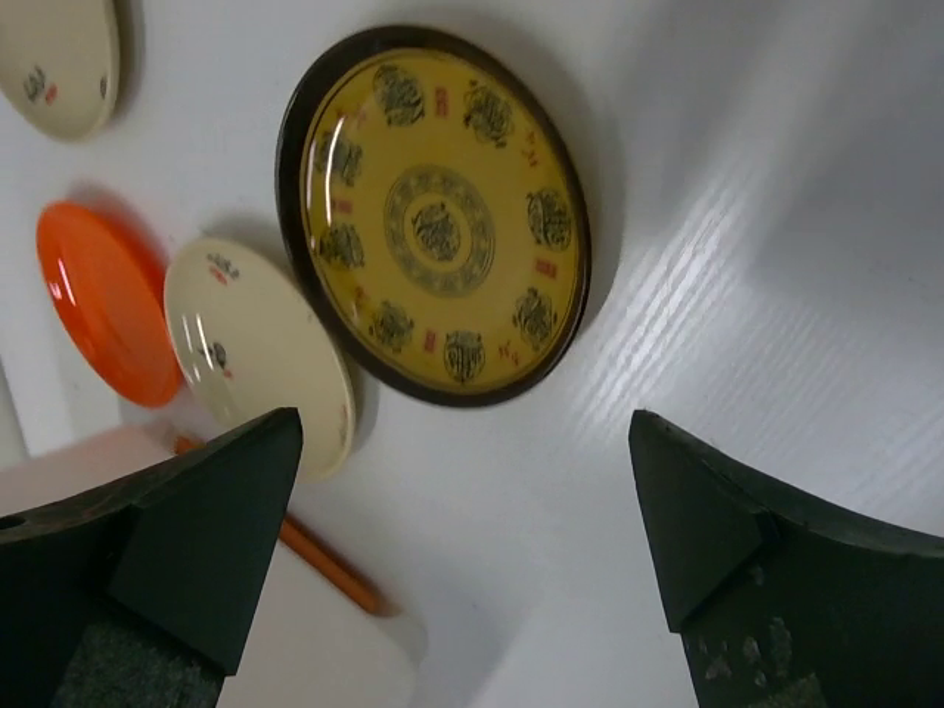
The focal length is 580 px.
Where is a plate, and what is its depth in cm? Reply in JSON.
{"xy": [434, 213], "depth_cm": 23.3}
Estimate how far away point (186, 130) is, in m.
0.298
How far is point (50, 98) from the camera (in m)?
0.339
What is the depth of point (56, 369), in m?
0.529
